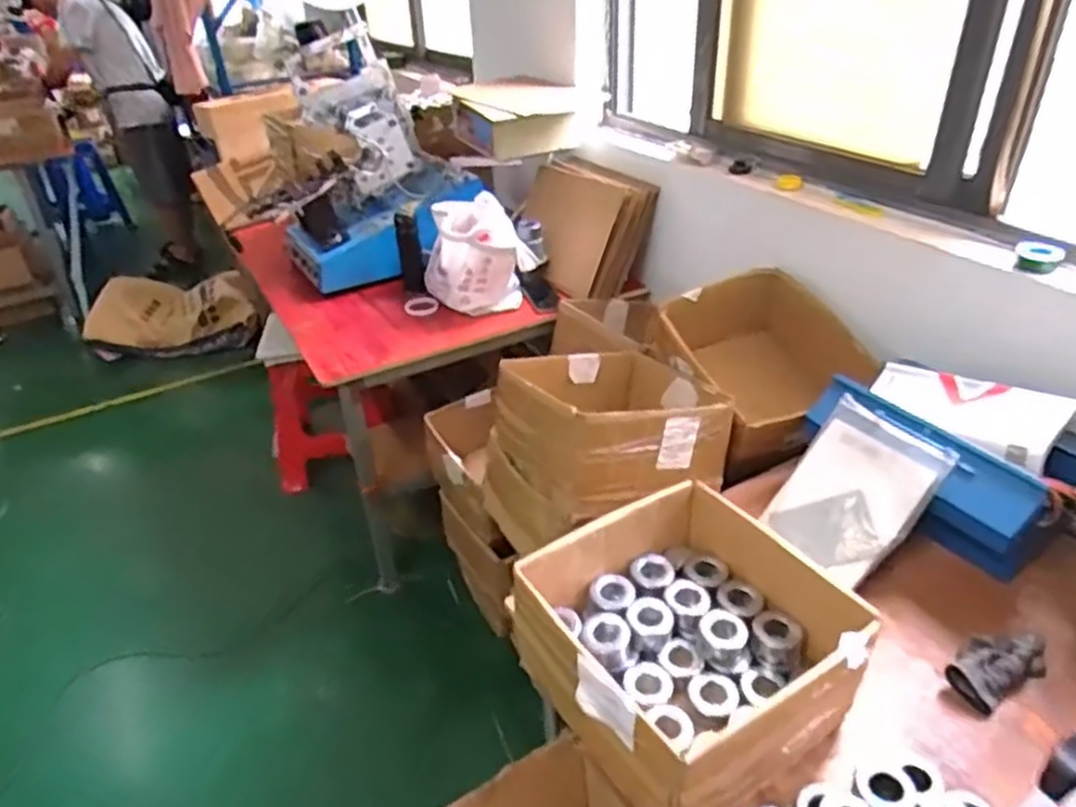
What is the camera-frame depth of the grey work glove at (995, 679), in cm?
96.7
